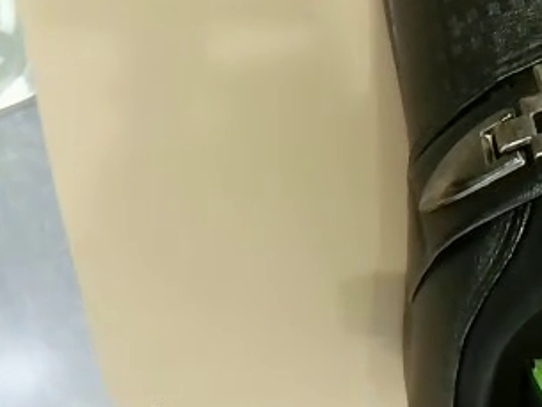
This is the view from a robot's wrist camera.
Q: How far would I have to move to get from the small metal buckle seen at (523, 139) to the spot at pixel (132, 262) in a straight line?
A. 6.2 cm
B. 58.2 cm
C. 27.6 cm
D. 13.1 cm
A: D
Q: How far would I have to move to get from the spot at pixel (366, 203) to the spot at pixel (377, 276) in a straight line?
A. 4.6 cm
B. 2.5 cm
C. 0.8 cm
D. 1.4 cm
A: B
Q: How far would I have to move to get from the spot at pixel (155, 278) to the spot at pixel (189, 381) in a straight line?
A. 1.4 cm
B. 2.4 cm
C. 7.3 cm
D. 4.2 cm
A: D
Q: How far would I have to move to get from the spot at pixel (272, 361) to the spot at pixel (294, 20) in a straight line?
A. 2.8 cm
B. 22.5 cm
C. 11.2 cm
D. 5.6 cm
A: C
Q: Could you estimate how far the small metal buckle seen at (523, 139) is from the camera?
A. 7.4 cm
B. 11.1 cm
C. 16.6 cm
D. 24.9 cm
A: B
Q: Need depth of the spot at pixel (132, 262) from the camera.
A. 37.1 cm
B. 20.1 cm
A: B
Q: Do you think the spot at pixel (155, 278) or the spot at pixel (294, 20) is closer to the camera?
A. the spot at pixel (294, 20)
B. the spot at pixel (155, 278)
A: A
